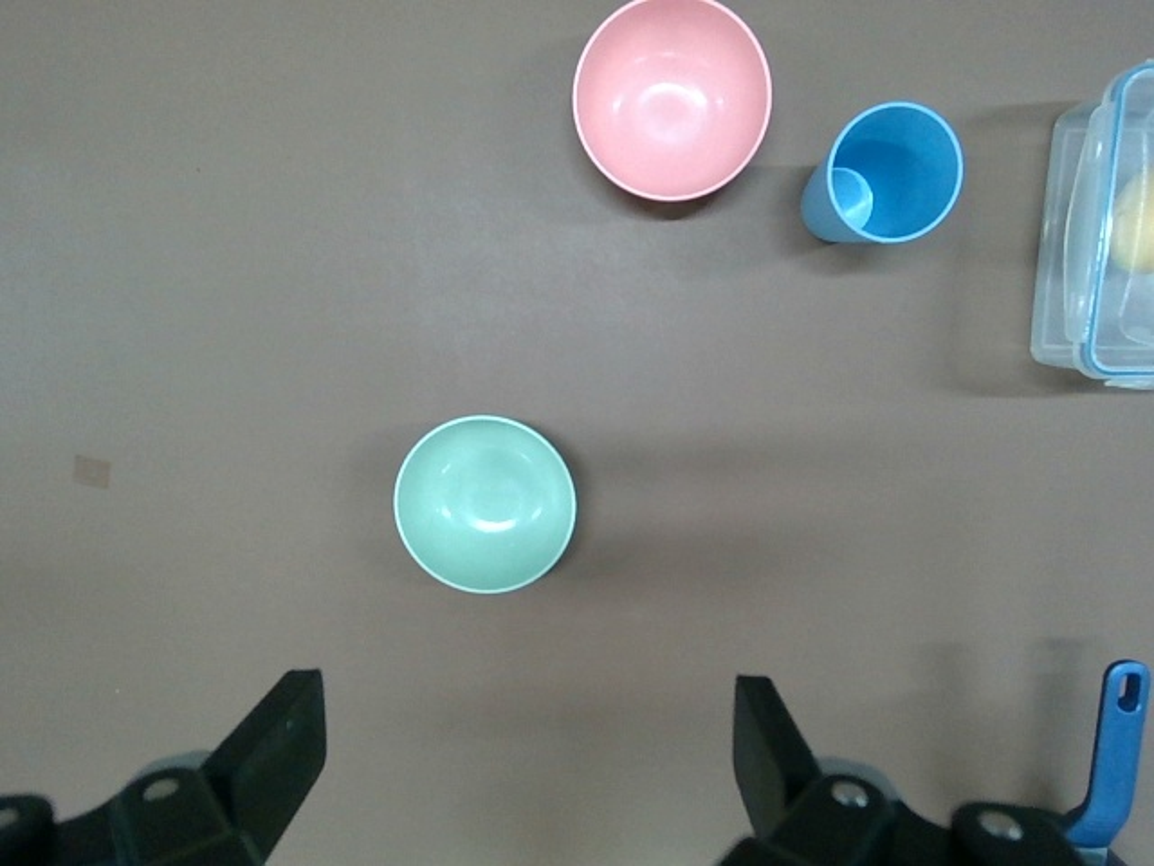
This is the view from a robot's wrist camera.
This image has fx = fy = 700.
The real-world width of the green bowl at pixel (482, 497) is close to 0.136 m.
Measured from the camera, the blue cup at pixel (888, 181) is 0.503 m away.
